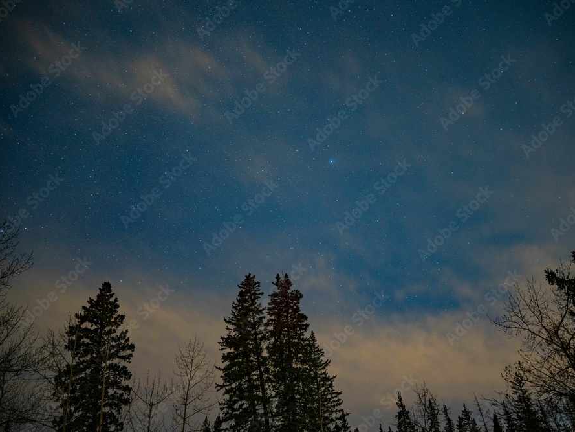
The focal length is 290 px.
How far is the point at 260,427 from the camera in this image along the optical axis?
20.2 metres

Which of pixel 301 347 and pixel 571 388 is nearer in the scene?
pixel 571 388

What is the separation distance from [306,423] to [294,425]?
123cm

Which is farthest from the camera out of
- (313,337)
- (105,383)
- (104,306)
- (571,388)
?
(313,337)

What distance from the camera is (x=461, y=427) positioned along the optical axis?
2530 inches

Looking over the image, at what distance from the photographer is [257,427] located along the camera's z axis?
20.2 metres

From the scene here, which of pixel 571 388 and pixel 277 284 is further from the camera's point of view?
pixel 277 284

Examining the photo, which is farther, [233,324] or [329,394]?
[329,394]

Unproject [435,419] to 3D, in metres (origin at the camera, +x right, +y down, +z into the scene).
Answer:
(18.62, 25.54, 35.14)

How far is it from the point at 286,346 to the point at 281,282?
546 cm

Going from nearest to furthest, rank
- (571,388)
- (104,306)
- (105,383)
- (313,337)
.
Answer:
(571,388) → (105,383) → (104,306) → (313,337)

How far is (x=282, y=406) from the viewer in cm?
2107

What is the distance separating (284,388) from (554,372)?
17.6 meters

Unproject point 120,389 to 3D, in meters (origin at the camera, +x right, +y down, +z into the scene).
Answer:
(-11.84, 12.39, 20.99)

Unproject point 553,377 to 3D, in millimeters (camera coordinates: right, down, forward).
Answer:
(7684, 4684, 7937)

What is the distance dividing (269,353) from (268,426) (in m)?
4.66

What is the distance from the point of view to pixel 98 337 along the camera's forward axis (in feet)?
72.3

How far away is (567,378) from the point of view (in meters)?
7.81

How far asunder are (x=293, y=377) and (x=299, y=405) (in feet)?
7.53

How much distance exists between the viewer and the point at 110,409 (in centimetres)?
1982

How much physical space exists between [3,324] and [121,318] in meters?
13.4

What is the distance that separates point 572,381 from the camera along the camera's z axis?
7.77m

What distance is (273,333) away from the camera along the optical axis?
23.5 m
